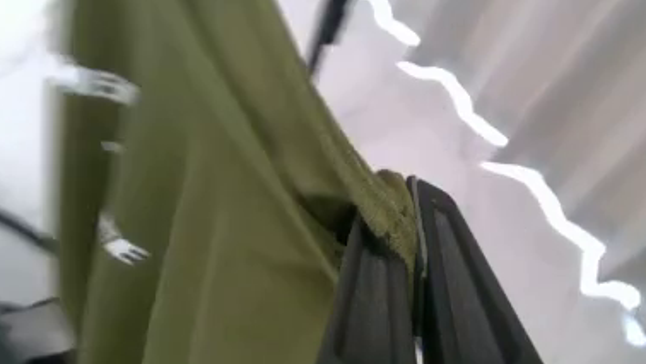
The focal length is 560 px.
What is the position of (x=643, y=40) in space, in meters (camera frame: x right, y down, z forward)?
(0.693, -0.307, 1.163)

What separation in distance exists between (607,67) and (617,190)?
30.1 centimetres

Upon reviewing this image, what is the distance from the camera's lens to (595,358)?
4.102 feet

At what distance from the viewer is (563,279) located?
53.62 inches

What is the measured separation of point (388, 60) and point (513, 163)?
48.7cm

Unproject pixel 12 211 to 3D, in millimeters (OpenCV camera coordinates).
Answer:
(-595, 57, 1092)

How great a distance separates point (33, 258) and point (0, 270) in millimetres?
55

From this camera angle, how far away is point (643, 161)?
1.24 m

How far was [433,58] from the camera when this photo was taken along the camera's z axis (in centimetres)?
166.0

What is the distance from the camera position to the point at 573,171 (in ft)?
4.62

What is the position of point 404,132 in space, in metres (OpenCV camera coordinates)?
(0.227, -0.136, 1.535)

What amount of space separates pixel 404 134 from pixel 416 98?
0.15 meters

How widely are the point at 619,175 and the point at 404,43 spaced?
762 mm

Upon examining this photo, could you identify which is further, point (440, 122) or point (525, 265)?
point (440, 122)

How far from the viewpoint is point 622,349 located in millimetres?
1281

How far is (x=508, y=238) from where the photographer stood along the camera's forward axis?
4.599 feet

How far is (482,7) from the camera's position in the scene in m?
1.50

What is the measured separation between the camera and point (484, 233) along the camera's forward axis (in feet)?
4.56

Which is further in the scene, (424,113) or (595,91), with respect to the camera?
(424,113)

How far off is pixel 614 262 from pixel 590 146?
0.30 meters
